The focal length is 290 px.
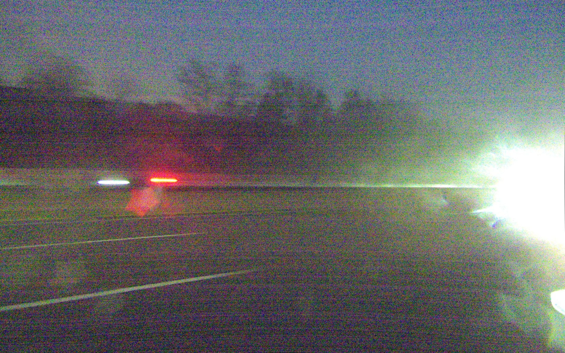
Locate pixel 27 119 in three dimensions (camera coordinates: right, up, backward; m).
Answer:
(-30.63, 6.72, -34.47)

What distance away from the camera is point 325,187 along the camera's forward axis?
1740 cm

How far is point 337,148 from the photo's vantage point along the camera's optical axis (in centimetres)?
5460

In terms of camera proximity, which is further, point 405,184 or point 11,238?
point 405,184

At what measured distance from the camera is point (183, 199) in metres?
12.9

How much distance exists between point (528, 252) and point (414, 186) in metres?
18.5

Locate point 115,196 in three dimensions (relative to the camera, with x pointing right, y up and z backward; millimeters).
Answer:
(-6716, -663, -11523)

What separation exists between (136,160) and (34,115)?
1410cm

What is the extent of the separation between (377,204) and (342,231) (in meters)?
11.5

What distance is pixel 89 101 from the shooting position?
134ft

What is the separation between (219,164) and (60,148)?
18.2 meters

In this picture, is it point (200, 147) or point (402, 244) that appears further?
point (200, 147)

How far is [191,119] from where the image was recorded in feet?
154

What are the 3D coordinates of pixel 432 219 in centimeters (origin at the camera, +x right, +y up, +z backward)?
(559, -149, -1097)

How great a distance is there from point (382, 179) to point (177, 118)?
37.7 meters

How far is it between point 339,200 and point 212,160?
2700 cm

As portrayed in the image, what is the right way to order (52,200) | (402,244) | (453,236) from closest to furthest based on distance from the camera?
(402,244) < (453,236) < (52,200)

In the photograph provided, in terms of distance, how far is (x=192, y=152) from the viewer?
1566 inches

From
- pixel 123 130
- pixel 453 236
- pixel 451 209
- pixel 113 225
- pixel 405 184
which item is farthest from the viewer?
pixel 123 130

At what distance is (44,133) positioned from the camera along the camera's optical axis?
33705mm

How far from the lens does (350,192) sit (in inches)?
708

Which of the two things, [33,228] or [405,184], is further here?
[405,184]

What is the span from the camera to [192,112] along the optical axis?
49.8m
